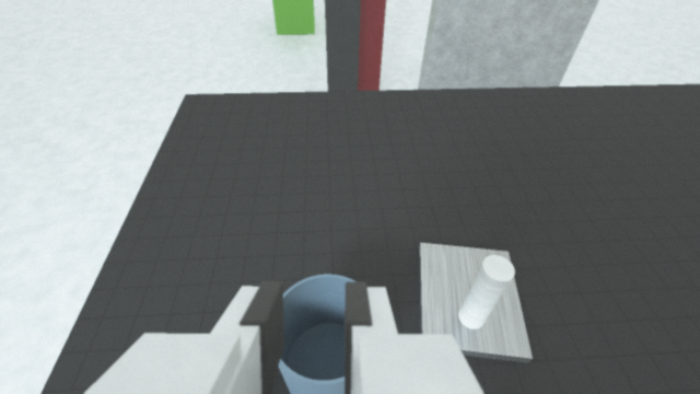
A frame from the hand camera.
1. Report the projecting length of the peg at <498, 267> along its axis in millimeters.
69 millimeters
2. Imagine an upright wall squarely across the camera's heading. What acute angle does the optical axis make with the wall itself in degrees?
44°
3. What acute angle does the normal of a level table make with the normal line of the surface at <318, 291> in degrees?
89°
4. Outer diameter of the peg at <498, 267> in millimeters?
20 millimeters
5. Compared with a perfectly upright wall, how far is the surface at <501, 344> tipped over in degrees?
90°
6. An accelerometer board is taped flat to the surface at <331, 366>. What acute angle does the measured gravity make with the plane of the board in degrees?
90°
